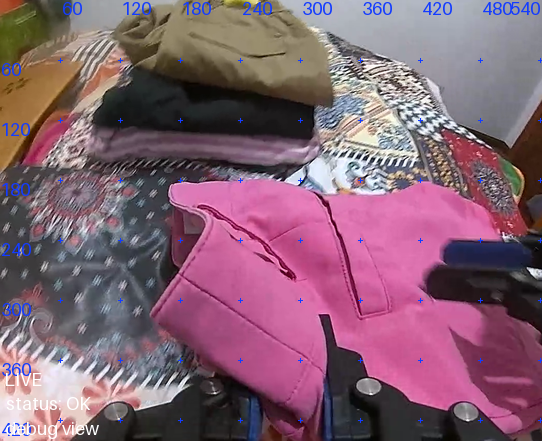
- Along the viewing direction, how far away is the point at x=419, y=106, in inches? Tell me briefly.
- The point at x=419, y=106 sits about 20.4 inches away.
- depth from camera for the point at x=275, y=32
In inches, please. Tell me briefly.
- It's 14.1 inches away.
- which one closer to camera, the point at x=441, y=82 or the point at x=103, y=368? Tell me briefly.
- the point at x=103, y=368
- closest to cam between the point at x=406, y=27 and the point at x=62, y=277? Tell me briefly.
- The point at x=62, y=277, I think.
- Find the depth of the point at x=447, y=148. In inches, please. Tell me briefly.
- Roughly 17.4 inches.
